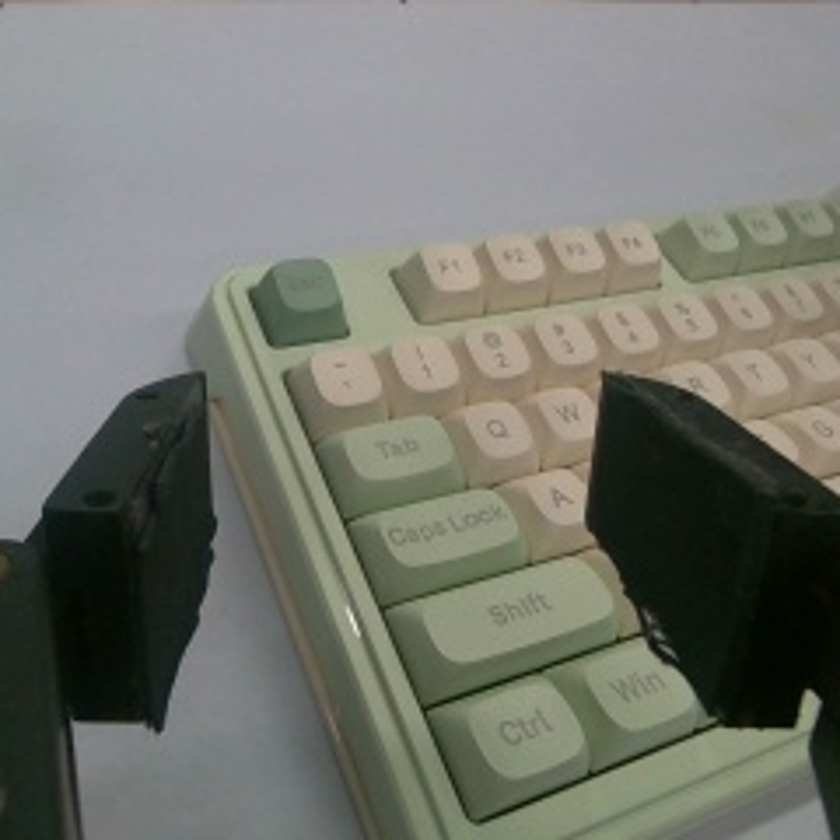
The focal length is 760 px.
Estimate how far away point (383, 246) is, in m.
0.253
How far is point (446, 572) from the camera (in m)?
0.140
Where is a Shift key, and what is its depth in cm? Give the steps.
Position in the image: (477, 635)
Edges: (490, 581), (521, 670)
Size in pixels = √((521 - 490)² + (670 - 581)²) = 94 px
Actual size ≈ 1.6 cm
Distance from the camera = focal length · actual size / size in pixels = 760 · 1.6 / 94 = 12.9 cm
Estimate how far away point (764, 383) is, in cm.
18.4
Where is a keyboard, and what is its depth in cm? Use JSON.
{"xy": [400, 362], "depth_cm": 16.4}
